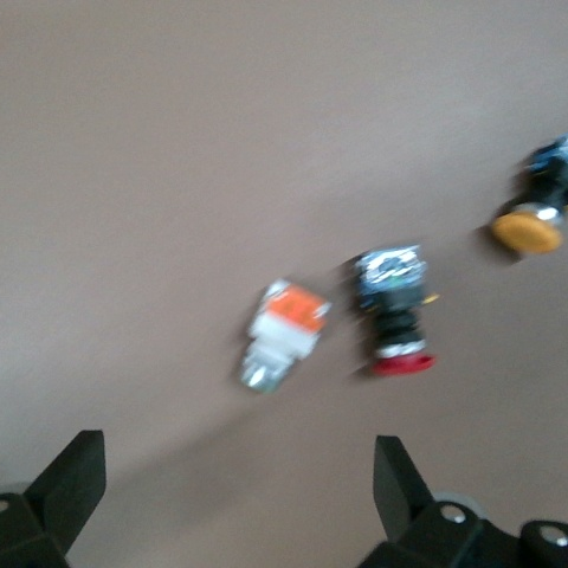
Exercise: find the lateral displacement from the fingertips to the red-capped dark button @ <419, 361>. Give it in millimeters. 102 millimeters to the right, more or less.
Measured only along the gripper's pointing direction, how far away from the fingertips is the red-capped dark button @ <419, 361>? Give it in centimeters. 11.8 centimeters in the pointing direction.
